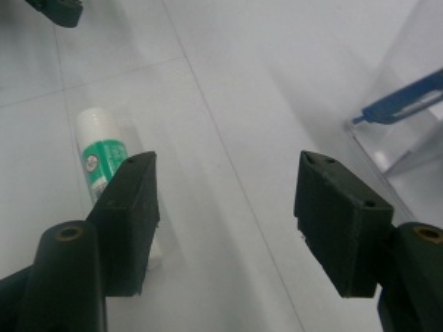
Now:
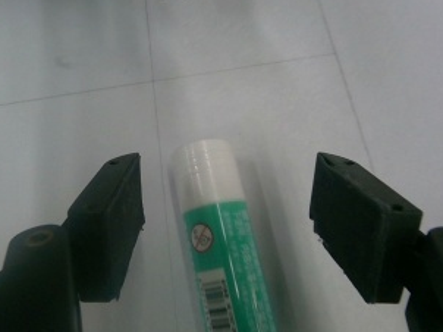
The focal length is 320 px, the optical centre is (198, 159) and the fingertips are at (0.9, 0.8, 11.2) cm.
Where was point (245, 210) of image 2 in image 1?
[122, 146]
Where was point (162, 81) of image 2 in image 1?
[70, 89]
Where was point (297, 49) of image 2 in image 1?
[160, 57]
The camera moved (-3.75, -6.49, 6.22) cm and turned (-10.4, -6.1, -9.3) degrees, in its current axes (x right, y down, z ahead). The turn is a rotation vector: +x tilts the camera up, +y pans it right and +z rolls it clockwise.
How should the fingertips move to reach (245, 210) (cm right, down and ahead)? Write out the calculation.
Same point in image 1: (122, 146)
Lens distortion: small
Without the rotation = (122, 146) rotated by (10.4, 6.1, 9.3) degrees = (163, 78)
Disparity in y = 78 - 210 = -132 px
Pixels from centre = 78 - 159 = -81 px
Depth = (focal length * move down - pixels from centre * move ahead) / disparity = (320 * (-6.49) - (-81) * 6.22) / (-132) = (-2076.8 - (-503.82)) / (-132) = -1572.98 / (-132) = 11.9 cm
Right of the camera = (x - centre x) * depth / focal length = (245 - 198) * 11.9 / 320 = 1.7 cm
Down from the camera = (y - centre y) * depth / focal length = (210 - 159) * 11.9 / 320 = 1.9 cm
From the fingertips = (right, down, depth) - fingertips = (1.7, 1.9, 11.9) - (0.9, 0.8, 11.2) = (0.8, 1.1, 0.7) cm
Between the fingers? maybe
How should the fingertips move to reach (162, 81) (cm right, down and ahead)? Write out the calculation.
Same point in image 1: (70, 89)
Lens distortion: small
Without the rotation = (70, 89) rotated by (10.4, 6.1, 9.3) degrees = (119, 11)
Disparity in y = 11 - 81 = -70 px
Pixels from centre = 11 - 159 = -148 px
Depth = (focal length * move down - pixels from centre * move ahead) / disparity = (320 * (-6.49) - (-148) * 6.22) / (-70) = (-2076.8 - (-920.56)) / (-70) = -1156.24 / (-70) = 16.5 cm
Right of the camera = (x - centre x) * depth / focal length = (162 - 198) * 16.5 / 320 = -1.9 cm
Down from the camera = (y - centre y) * depth / focal length = (81 - 159) * 16.5 / 320 = -4.0 cm
From the fingertips = (right, down, depth) - fingertips = (-1.9, -4.0, 16.5) - (0.9, 0.8, 11.2) = (-2.8, -4.8, 5.3) cm
Between the fingers? no
